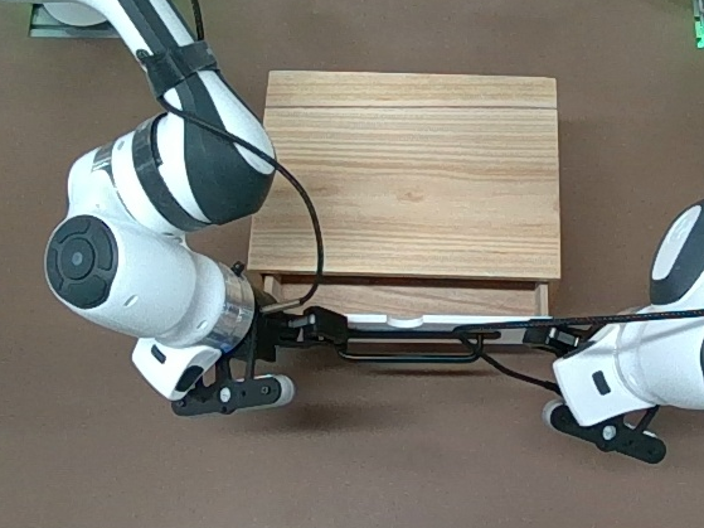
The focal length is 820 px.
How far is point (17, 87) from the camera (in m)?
1.238
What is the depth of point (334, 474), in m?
1.048
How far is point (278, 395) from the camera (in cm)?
75.8
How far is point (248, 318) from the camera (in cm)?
75.9
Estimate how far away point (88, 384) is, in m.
1.087
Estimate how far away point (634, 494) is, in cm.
103.8
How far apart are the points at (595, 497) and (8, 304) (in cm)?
82.6
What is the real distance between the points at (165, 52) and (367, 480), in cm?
59.8
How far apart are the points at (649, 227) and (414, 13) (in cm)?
48.7
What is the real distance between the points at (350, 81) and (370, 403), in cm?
40.8
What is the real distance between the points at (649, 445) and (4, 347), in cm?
84.6
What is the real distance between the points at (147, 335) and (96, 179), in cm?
13.2
